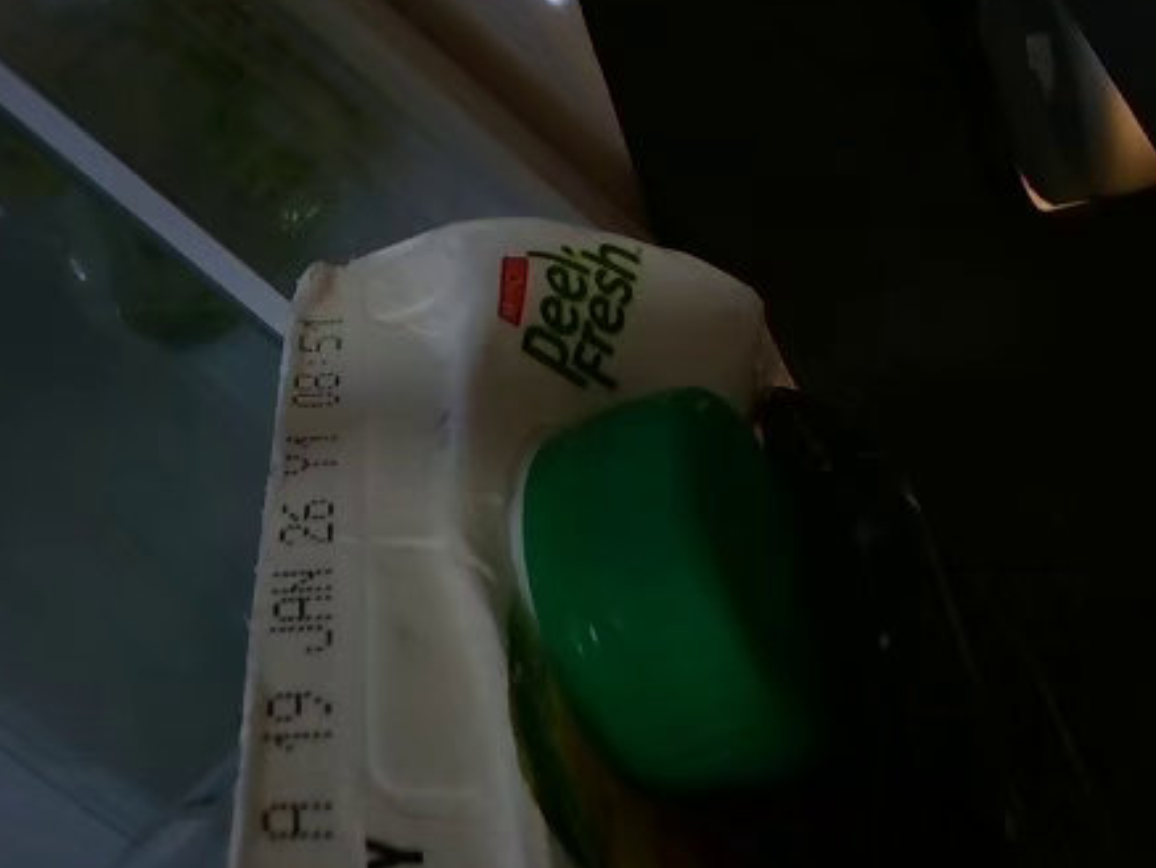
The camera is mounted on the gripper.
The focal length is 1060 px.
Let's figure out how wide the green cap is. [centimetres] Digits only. 1.9
